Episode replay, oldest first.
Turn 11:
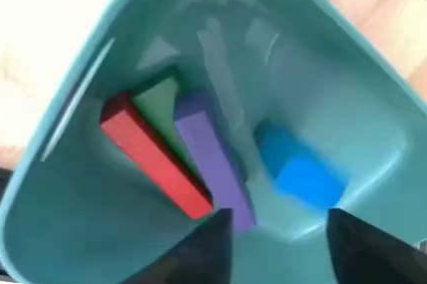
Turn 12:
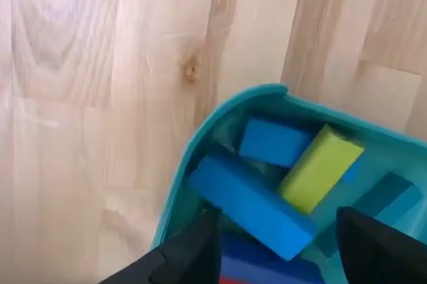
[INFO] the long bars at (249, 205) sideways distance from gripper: Left by 0.01 m.
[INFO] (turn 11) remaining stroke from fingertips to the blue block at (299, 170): 0.08 m.
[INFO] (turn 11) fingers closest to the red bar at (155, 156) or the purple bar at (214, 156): The purple bar.
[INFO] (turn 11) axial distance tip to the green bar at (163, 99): 0.06 m.
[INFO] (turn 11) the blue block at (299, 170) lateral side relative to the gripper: Right.
